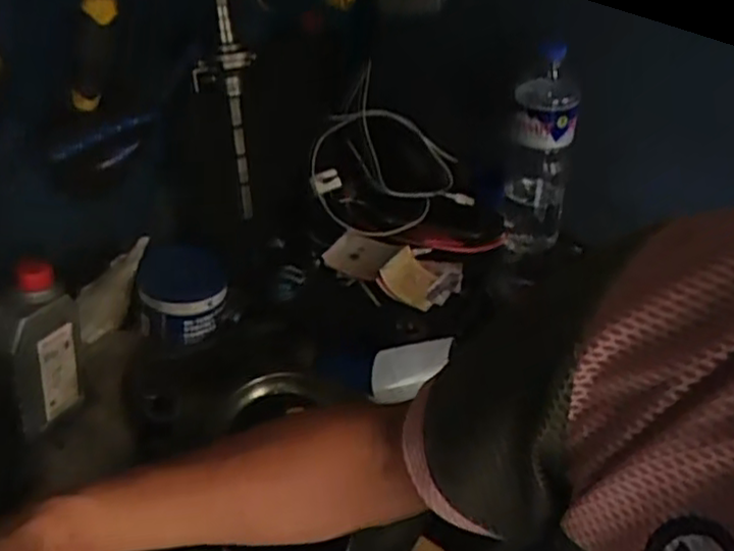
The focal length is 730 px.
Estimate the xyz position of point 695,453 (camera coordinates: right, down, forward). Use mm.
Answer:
(108, 58, 239)

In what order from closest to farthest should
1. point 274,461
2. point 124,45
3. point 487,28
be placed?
point 274,461, point 124,45, point 487,28

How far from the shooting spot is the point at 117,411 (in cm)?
81.9

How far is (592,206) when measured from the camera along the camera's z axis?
1.043m

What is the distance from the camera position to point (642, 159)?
3.351 feet

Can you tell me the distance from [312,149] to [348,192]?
95 mm

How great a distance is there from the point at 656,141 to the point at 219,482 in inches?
31.41

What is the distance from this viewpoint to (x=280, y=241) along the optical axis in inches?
38.95

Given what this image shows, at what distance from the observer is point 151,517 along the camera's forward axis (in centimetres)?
48.7

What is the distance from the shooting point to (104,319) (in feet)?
2.695

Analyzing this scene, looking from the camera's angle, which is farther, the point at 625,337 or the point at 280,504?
the point at 280,504

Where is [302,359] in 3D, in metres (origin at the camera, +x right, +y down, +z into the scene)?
(-0.076, 0.099, 0.856)

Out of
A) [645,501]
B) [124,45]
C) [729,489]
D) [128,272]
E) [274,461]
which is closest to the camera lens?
[729,489]

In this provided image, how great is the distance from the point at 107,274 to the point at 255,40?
1.069 ft

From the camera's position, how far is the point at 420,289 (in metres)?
0.904

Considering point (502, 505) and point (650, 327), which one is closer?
point (650, 327)

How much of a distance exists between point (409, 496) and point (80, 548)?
22.1 centimetres

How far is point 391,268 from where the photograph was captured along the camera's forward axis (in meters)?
0.899

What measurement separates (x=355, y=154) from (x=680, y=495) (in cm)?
85.0

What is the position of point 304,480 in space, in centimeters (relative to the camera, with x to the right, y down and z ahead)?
(-4.1, 13.4, 48.0)

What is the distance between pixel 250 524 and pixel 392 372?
320mm

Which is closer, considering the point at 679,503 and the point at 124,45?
the point at 679,503

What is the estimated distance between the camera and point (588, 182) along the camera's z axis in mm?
1021
